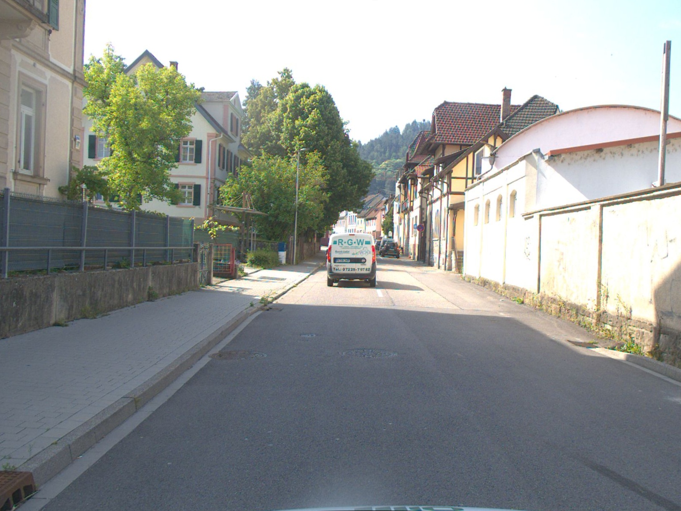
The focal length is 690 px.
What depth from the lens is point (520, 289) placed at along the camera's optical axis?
65.1 ft

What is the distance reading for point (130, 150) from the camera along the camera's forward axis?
4247cm

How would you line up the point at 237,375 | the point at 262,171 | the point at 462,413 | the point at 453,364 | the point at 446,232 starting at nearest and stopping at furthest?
the point at 462,413, the point at 237,375, the point at 453,364, the point at 262,171, the point at 446,232

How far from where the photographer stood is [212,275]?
21.1m

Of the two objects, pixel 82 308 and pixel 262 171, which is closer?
pixel 82 308

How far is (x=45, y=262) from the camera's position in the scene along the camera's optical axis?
1052 cm

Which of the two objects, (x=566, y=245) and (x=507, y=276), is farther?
(x=507, y=276)

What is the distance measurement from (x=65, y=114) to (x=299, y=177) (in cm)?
2361

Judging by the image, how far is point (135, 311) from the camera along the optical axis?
13.1 m

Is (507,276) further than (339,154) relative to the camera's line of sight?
No

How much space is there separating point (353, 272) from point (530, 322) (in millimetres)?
9848

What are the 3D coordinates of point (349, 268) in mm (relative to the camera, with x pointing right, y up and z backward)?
(299, -427, -23729)

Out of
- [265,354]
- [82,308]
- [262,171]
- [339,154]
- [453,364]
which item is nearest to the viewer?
[453,364]

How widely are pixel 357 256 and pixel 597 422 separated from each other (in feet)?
57.3

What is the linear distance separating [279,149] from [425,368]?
1894 inches

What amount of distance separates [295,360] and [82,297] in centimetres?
431

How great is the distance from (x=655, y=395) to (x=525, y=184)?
1248 centimetres

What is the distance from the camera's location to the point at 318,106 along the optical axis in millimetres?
54767

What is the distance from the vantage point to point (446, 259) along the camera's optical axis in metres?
42.2

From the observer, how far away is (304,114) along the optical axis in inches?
2154

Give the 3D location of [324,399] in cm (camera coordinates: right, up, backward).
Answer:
(-16, -137, -690)

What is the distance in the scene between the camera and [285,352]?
9861 millimetres

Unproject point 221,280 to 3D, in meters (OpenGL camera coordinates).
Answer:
(-4.07, -0.83, -23.68)
